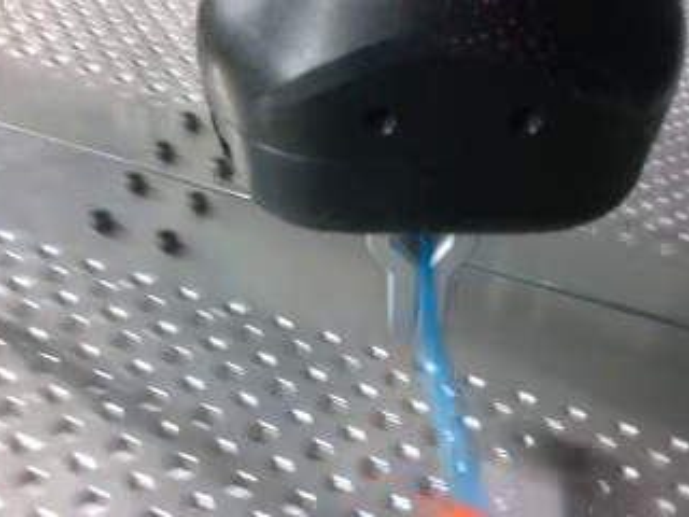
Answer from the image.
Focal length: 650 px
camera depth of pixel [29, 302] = 10.0 inches
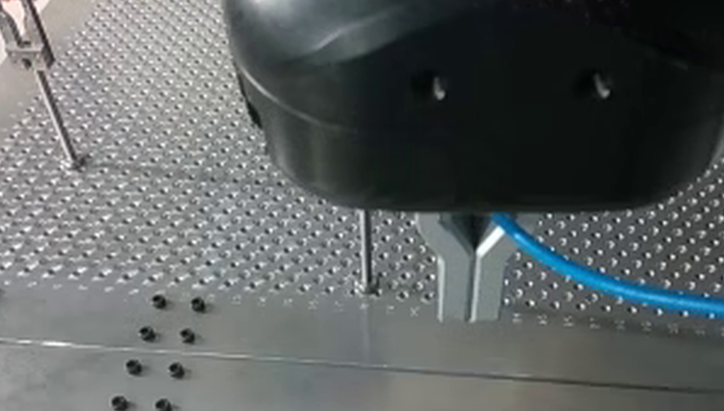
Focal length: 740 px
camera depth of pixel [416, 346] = 21.5 inches
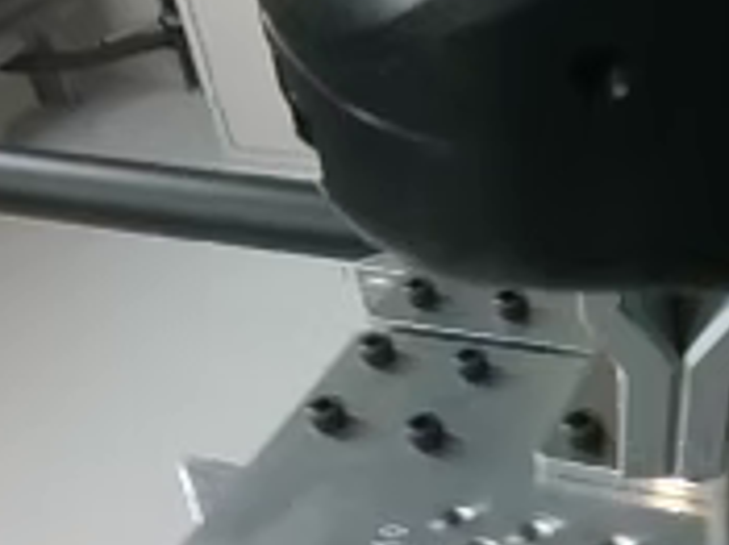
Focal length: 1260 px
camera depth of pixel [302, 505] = 12.4 inches
